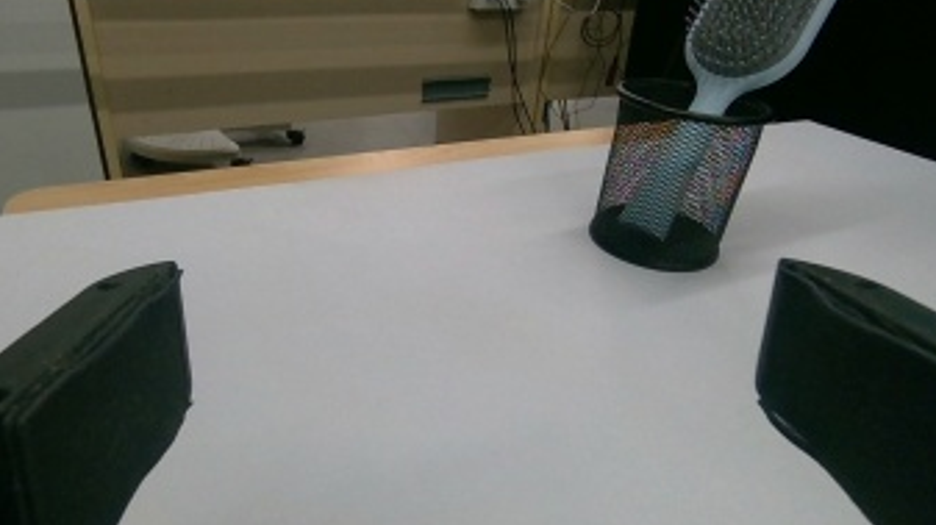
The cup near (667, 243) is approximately 76 millimetres in width.
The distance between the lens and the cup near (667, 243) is 365 millimetres.
